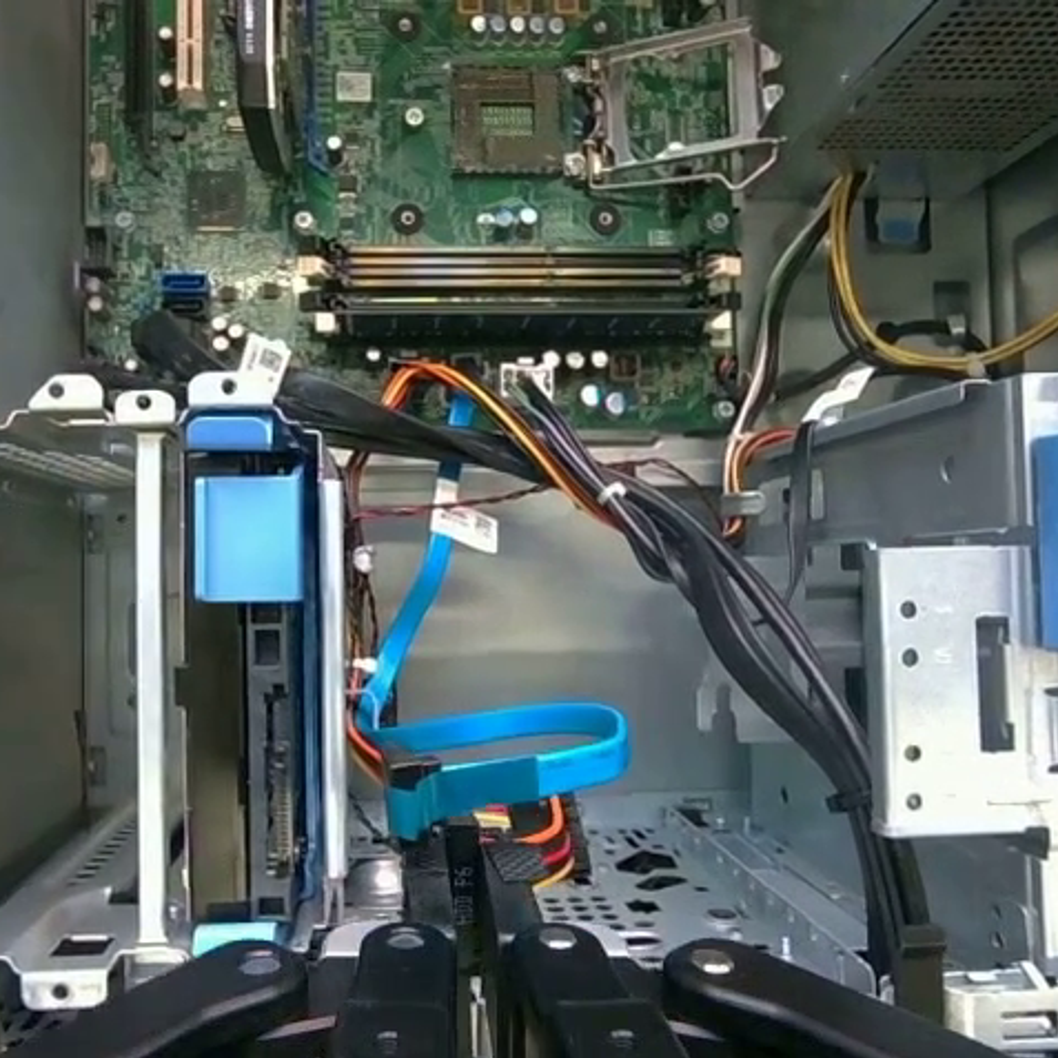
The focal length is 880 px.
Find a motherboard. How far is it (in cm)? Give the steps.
Pixel: (349, 178)
Edge pixels: (87, 216), (733, 216)
Size in pixels = 733 - 87 = 646 px
Actual size ~ 24.2 cm
Distance = focal length * actual size / size in pixels = 880 * 24.2 / 646 = 33.0 cm
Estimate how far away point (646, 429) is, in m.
0.335
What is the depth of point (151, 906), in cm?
18.4
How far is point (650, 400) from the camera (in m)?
0.331
